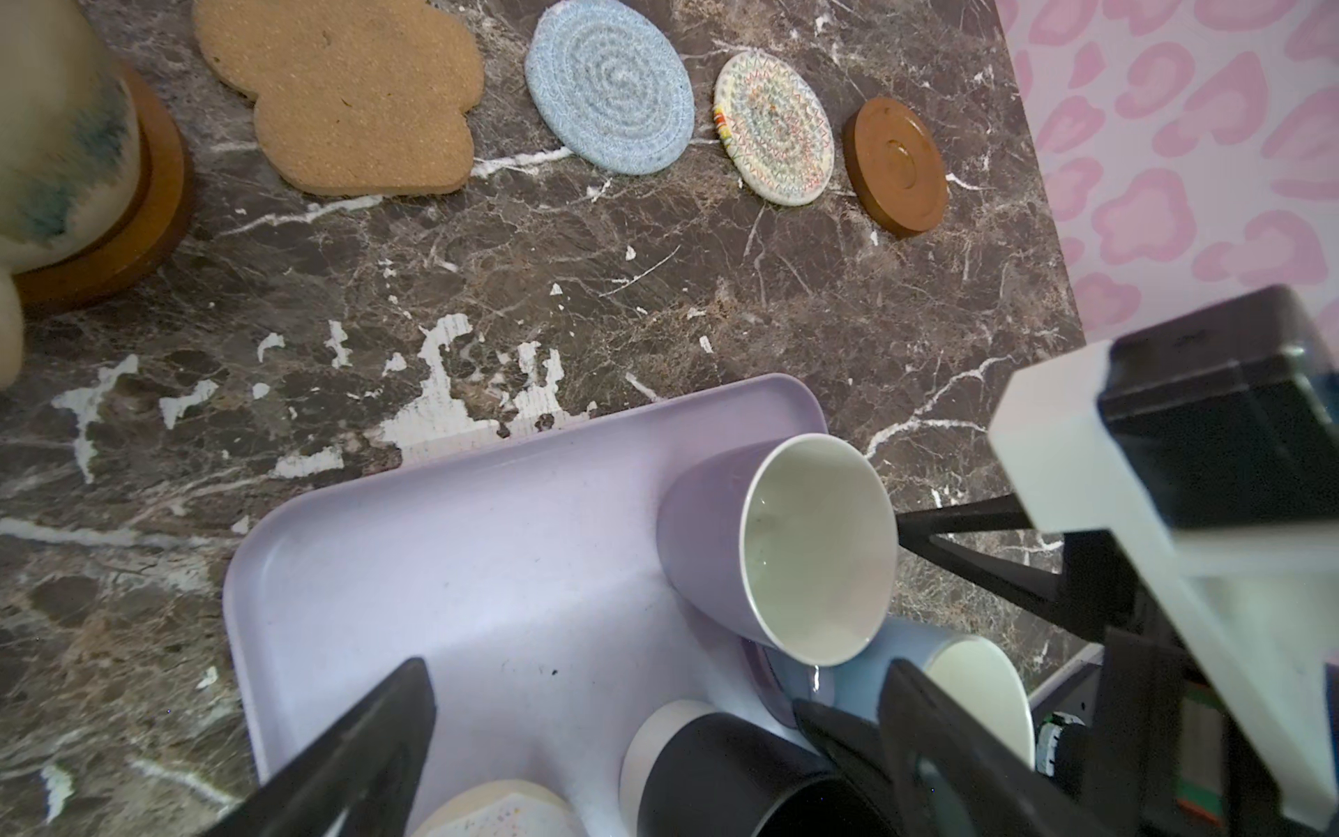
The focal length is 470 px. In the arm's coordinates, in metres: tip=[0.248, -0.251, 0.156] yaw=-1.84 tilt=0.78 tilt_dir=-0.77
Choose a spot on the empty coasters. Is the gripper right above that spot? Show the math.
Empty coasters: at (609, 88)
Spot straight below the gripper: (516, 591)
Gap right in the image ~ 0.037 m
Gap up in the image ~ 0.267 m
Image right, in the arm's axes = (cos(yaw), sin(yaw)) = (cos(-1.84), sin(-1.84)) = (-0.266, -0.964)
Image up, in the arm's axes = (-sin(yaw), cos(yaw)) = (0.964, -0.266)
Move = gap right * image right + gap up * image up = 0.037 * (-0.266, -0.964) + 0.267 * (0.964, -0.266) = (0.248, -0.107) m
Target = tip + move = (0.248, -0.251) + (0.248, -0.107) = (0.496, -0.358) m
Distance to move = sqrt(0.248**2 + (-0.107)**2) = 0.270 m
Lined up (within 0.02 m)? 0.270 >= 0.02, so no
